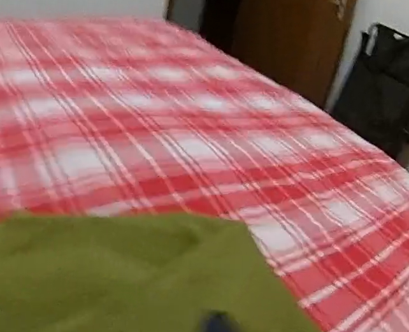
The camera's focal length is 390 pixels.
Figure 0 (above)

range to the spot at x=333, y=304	0.347 metres.
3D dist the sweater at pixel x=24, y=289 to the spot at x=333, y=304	0.279 metres.
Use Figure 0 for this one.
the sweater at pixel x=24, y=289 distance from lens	0.239 metres.
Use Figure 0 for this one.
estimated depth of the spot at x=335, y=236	0.463 metres.
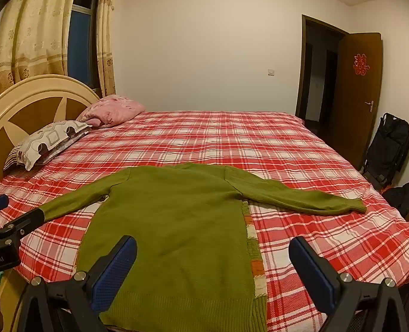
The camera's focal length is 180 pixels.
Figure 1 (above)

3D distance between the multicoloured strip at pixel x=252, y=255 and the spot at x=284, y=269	0.072 metres.
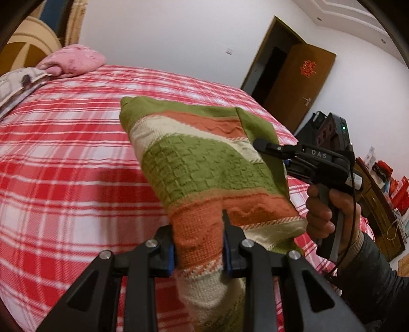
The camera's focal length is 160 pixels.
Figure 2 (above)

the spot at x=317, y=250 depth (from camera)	0.167 metres.
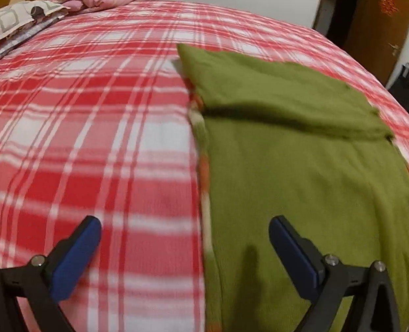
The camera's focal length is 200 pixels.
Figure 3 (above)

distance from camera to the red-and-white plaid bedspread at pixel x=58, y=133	0.161 metres.
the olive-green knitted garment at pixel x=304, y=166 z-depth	0.177 metres.
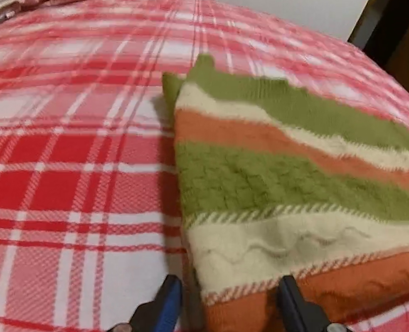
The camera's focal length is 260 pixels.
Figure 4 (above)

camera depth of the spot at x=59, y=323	0.090 metres.
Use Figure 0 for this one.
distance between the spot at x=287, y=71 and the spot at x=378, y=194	2.229 metres.
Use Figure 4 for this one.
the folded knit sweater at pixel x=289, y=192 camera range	0.143 metres.
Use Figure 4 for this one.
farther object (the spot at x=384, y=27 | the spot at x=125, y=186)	The spot at x=384, y=27.
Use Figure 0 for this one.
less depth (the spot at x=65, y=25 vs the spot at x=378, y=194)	The spot at x=378, y=194.
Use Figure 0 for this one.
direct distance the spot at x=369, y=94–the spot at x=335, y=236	1.950 metres.
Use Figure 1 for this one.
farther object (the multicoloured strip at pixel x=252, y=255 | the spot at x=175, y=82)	The spot at x=175, y=82.
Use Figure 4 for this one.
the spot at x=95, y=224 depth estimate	0.135 metres.
